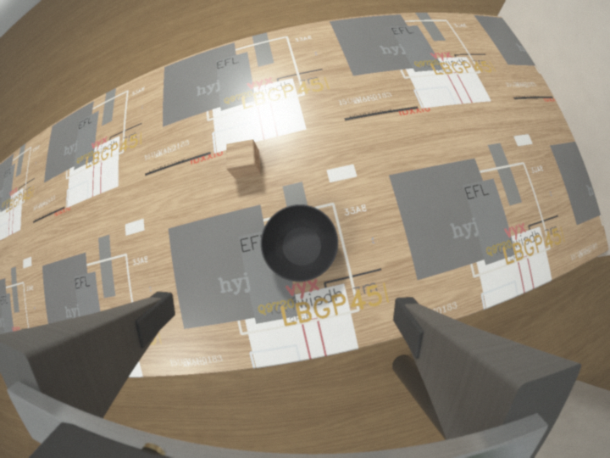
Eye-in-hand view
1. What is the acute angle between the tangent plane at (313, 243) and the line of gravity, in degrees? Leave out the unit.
90
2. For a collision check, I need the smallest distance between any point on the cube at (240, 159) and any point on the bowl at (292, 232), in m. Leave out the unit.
0.076
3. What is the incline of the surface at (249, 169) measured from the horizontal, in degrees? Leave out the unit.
88
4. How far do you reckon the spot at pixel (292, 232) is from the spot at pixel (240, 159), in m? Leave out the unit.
0.127
